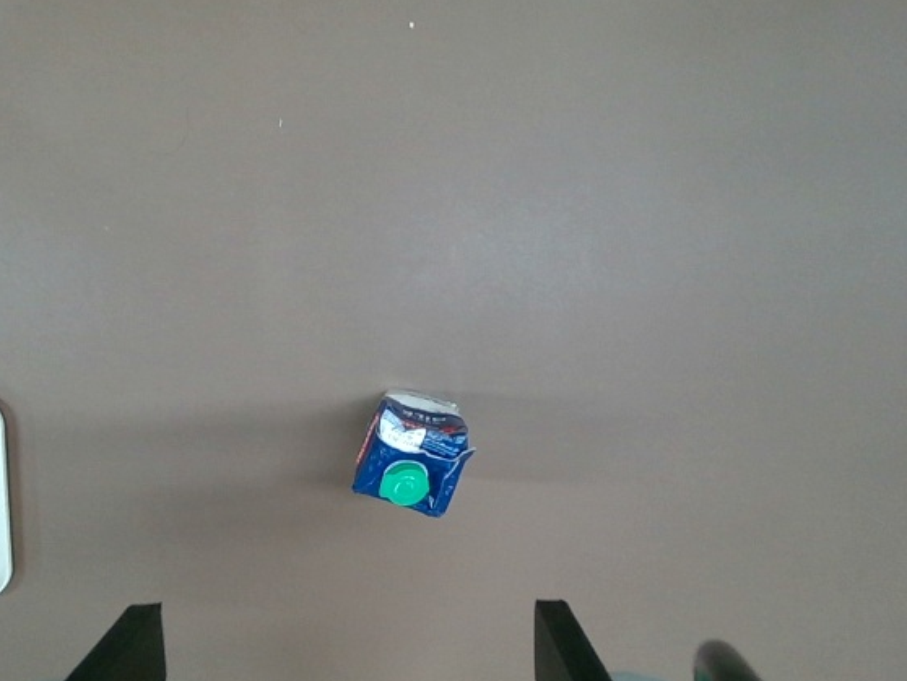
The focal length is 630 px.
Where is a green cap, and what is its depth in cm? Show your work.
Location: (407, 481)
Endpoints: (382, 477), (428, 488)
Size in pixels = √((428 − 382)² + (488 − 477)²) = 47 px
Physical size ≈ 3.4 cm
Distance from the camera = focal length × physical size / size in pixels = 630 × 3.4 / 47 = 45.6 cm
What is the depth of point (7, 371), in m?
0.652
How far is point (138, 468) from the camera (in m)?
0.658
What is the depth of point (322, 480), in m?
0.652
